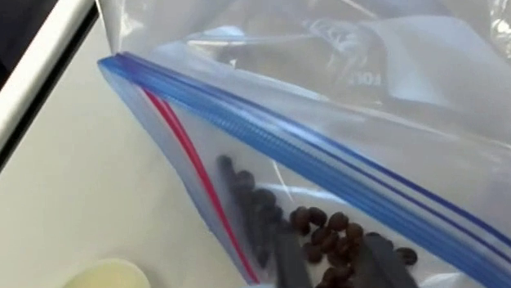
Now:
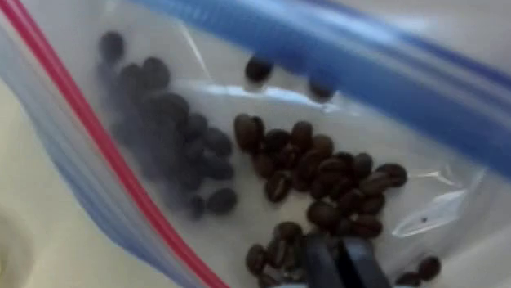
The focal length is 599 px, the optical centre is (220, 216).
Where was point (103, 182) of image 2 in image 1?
[220, 247]
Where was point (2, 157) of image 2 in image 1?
[155, 230]
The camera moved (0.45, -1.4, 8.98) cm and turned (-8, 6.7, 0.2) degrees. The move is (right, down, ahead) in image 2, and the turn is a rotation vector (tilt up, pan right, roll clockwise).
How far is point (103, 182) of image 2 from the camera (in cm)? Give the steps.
In image 1: (220, 247)
Lens distortion: small
Corrected for the turn = (220, 247) rotated by (8, -6.7, -0.2) degrees = (149, 163)
Disparity in x = 149 - 103 = 46 px
Pixels from centre = 149 - 220 = -71 px
Depth = (focal length · move right - pixels from centre · move ahead) / disparity = (599 · 0.45 - (-71) · 8.98) / 46 = (269.55 - (-637.58)) / 46 = 907.13 / 46 = 19.7 cm
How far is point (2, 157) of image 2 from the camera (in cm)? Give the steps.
In image 1: (155, 230)
Lens distortion: small
Corrected for the turn = (155, 230) rotated by (8, -6.7, -0.2) degrees = (82, 146)
Disparity in x = 82 - 2 = 80 px
Pixels from centre = 82 - 220 = -138 px
Depth = (focal length · move right - pixels from centre · move ahead) / disparity = (599 · 0.45 - (-138) · 8.98) / 80 = (269.55 - (-1239.24)) / 80 = 1508.79 / 80 = 18.9 cm
